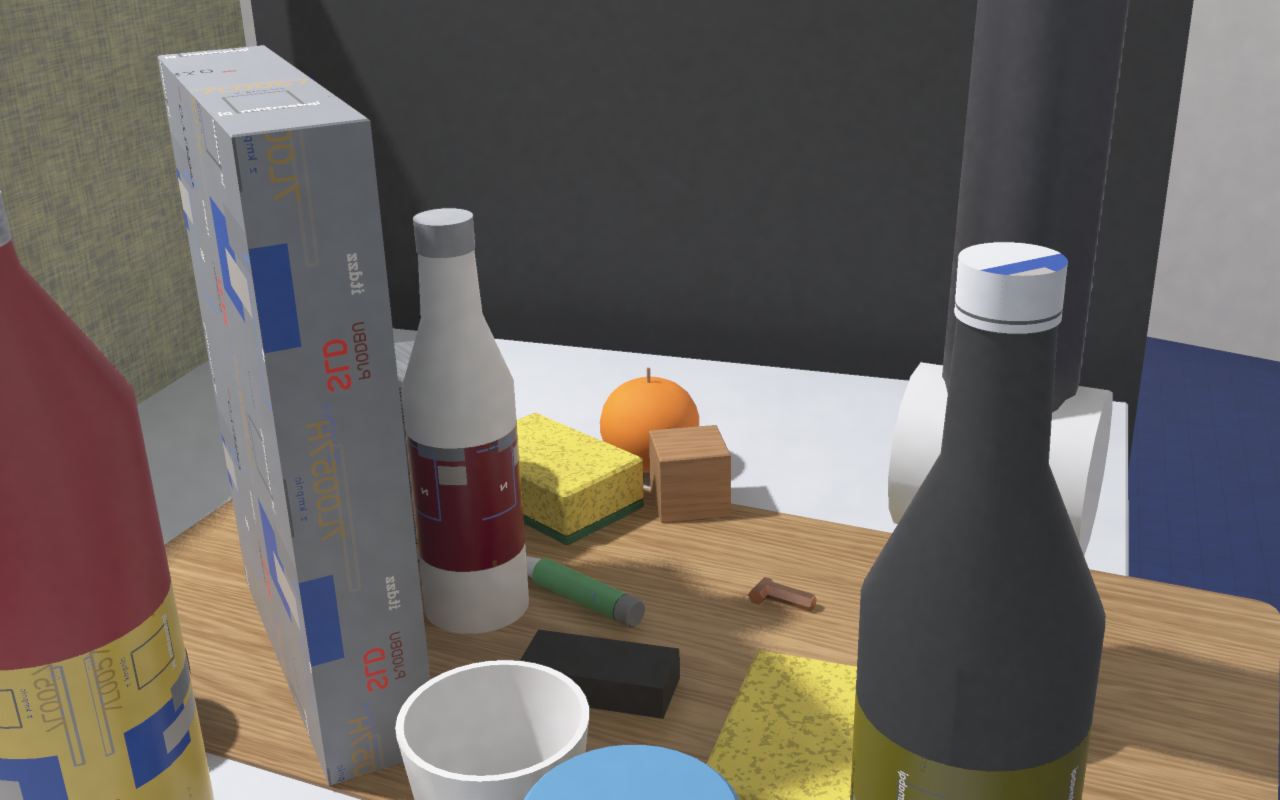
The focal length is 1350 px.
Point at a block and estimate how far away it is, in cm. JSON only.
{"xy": [611, 670], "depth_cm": 68.4}
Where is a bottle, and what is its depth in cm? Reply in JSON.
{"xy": [462, 441], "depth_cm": 70.1}
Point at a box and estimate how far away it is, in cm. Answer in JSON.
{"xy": [305, 386], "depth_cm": 55.8}
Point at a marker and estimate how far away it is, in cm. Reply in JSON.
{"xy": [586, 591], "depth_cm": 76.2}
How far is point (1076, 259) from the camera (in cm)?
57.3
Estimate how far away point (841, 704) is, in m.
0.630
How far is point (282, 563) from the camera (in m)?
0.627
